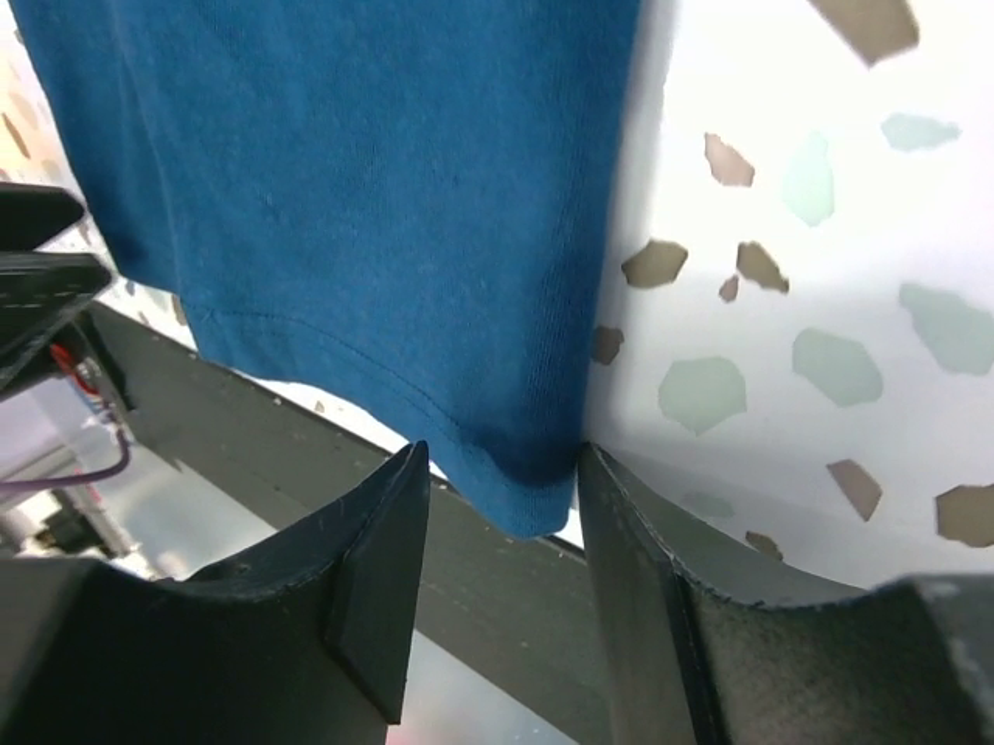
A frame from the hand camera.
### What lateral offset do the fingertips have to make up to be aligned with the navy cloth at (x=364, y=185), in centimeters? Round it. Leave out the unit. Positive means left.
3

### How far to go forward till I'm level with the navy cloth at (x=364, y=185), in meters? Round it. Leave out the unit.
0.04

